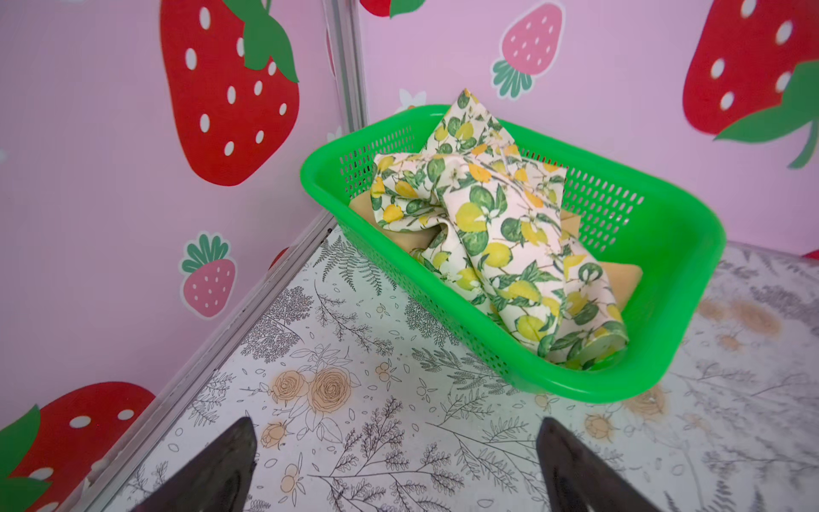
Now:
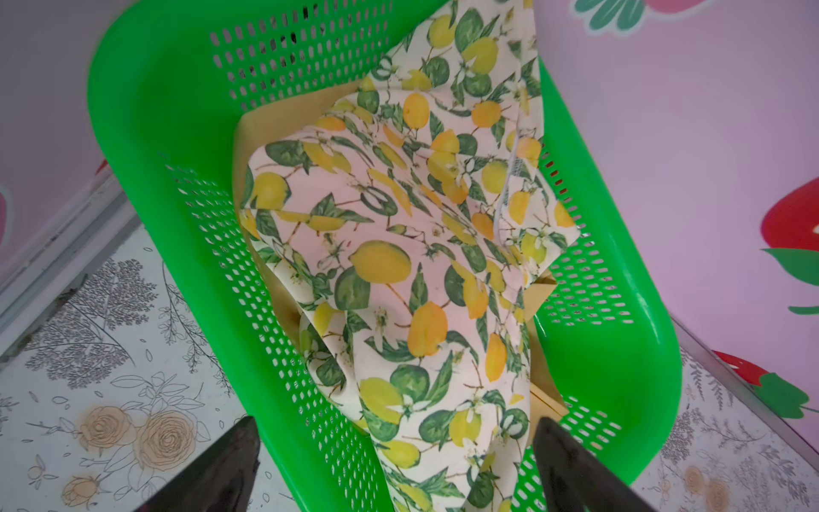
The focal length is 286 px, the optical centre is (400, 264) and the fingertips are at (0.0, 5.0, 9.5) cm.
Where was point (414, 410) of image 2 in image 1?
[492, 217]
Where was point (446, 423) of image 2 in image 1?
[518, 229]
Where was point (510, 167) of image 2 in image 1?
[505, 161]
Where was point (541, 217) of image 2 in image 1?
[538, 175]
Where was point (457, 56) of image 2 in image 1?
[453, 138]
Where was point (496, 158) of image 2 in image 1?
[494, 161]
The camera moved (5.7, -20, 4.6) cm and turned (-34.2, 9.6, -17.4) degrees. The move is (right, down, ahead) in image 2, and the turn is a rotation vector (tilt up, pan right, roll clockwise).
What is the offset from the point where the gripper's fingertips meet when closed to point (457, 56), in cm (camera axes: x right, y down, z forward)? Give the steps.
Match in image 1: (453, 138)
Lens distortion: small
Without the rotation = (453, 138) rotated by (34.2, -9.6, 17.4) degrees = (515, -136)
Disparity in y = -136 - 56 = -192 px
Pixels from centre = -136 - 264 = -400 px
Depth = (focal length * move down - pixels from centre * move ahead) / disparity = (286 * (-20) - (-400) * 4.6) / (-192) = (-5720 - (-1840)) / (-192) = -3880 / (-192) = 20.2 cm
Right of the camera ≈ 4.1 cm
Down from the camera ≈ -13.8 cm
From the fingertips = (right, down, depth) - fingertips = (4.1, -13.8, 20.2) - (0.0, 5.0, 9.5) = (4.1, -18.8, 10.7) cm
Between the fingers? no
